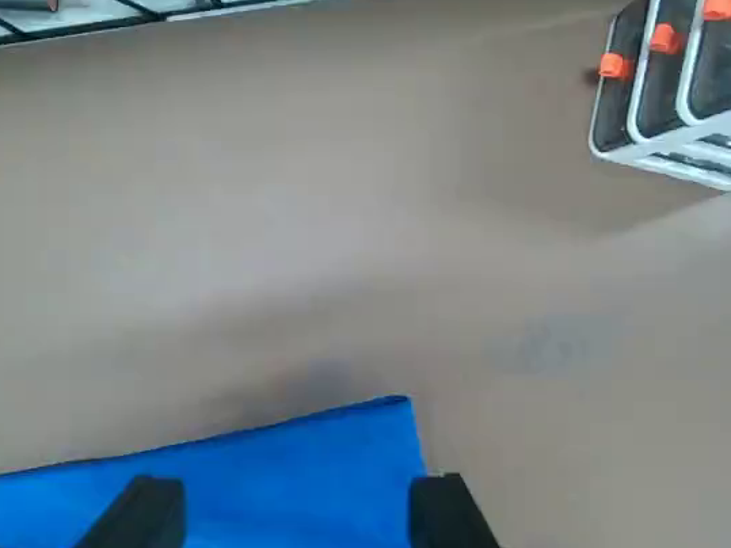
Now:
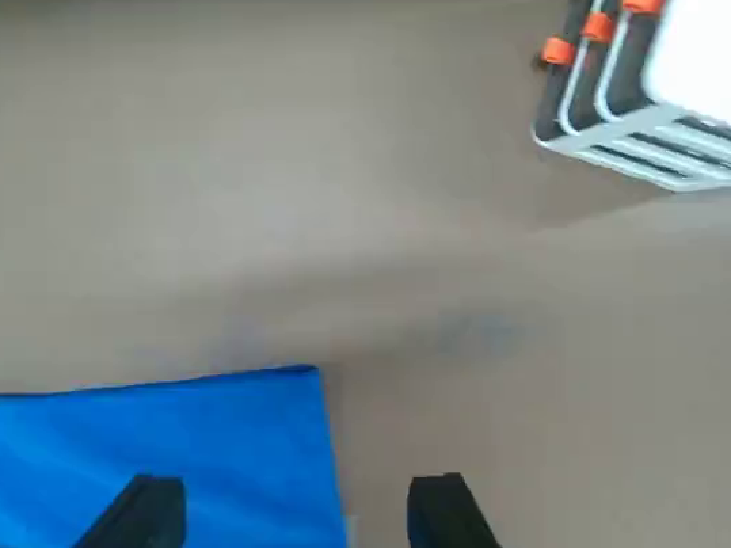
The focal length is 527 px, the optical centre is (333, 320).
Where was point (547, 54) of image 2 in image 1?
[602, 69]
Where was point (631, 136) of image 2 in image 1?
[702, 139]
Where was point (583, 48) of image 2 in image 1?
[644, 59]
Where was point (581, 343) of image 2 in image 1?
[654, 346]
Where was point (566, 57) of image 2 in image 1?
[621, 70]
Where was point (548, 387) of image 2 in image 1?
[628, 393]
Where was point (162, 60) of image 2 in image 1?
[227, 97]
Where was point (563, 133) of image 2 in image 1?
[630, 142]
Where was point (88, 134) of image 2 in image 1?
[155, 177]
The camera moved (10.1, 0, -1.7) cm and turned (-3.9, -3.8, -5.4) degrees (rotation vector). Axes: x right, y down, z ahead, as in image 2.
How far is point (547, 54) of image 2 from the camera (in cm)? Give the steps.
Match in image 1: (602, 69)
Lens distortion: small
Without the rotation = (602, 69) rotated by (3.9, 3.8, 5.4) degrees = (685, 43)
Parallax in x = 685 - 547 = 138 px
Pixels from centre = 685 - 333 = 352 px
Depth = (focal length * move right - pixels from centre * move ahead) / parallax = (527 * 10.1 - 352 * (-1.7)) / 138 = (5322.7 - (-598.4)) / 138 = 5921.1 / 138 = 42.9 cm
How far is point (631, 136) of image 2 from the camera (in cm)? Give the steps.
Match in image 1: (702, 139)
Lens distortion: small
Without the rotation = (702, 139) rotated by (3.9, 3.8, 5.4) degrees = (786, 128)
Parallax in x = 786 - 631 = 155 px
Pixels from centre = 786 - 333 = 453 px
Depth = (focal length * move right - pixels from centre * move ahead) / parallax = (527 * 10.1 - 453 * (-1.7)) / 155 = (5322.7 - (-770.1)) / 155 = 6092.8 / 155 = 39.3 cm
